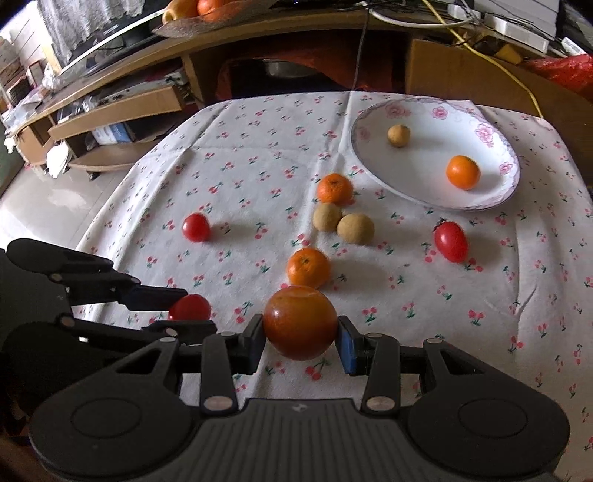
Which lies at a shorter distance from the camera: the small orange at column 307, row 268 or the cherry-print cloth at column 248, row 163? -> The small orange.
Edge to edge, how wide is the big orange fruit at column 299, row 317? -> About 3.6 centimetres.
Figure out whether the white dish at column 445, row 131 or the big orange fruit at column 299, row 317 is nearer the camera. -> The big orange fruit.
